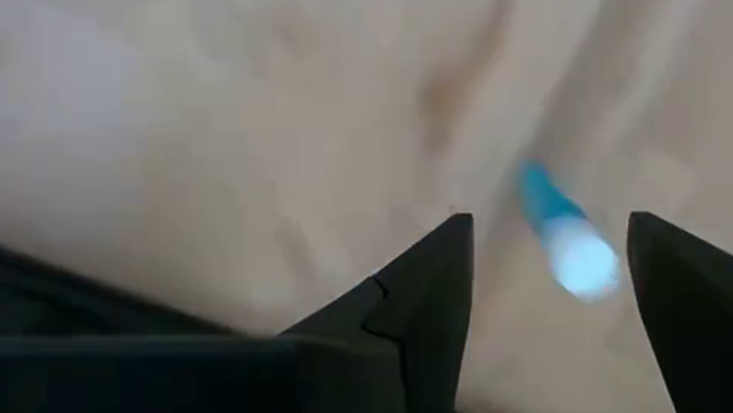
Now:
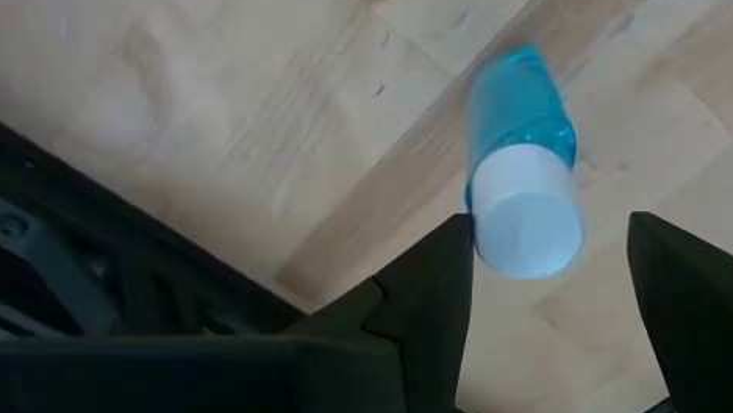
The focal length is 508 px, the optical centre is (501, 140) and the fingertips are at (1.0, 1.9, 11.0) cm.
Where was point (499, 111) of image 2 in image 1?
[533, 202]
